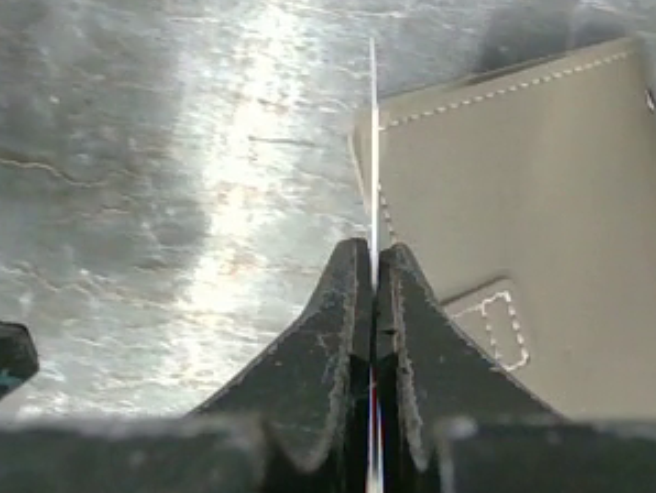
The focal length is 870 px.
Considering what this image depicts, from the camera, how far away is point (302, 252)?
240mm

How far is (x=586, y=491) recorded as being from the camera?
33mm

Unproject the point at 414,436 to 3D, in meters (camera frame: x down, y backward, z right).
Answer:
(0.016, -0.073, 0.007)

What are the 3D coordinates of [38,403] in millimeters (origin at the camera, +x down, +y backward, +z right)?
(46, -267, -86)

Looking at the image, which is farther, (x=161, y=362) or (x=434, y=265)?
(x=161, y=362)

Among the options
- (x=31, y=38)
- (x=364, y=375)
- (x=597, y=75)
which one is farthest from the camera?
(x=31, y=38)

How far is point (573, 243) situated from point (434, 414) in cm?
15.2

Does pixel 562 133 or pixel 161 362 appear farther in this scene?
pixel 161 362

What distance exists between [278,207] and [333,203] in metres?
0.01

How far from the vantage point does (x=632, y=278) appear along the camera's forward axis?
0.22 metres

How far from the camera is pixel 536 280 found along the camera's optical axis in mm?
226

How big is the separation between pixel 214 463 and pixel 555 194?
0.647 feet

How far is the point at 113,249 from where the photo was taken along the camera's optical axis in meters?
0.25

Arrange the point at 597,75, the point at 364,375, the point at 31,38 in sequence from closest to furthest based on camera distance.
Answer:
the point at 364,375 → the point at 597,75 → the point at 31,38

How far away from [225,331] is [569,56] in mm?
121

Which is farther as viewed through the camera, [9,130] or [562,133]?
[9,130]

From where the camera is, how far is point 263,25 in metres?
0.23

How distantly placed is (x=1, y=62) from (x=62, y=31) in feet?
0.07

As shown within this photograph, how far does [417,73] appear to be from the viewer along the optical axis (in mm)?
223

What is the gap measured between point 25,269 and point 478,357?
19.2cm

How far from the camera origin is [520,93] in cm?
21.7

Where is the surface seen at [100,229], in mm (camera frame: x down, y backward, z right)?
(-5, -251, -64)

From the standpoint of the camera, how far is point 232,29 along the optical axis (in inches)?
9.06
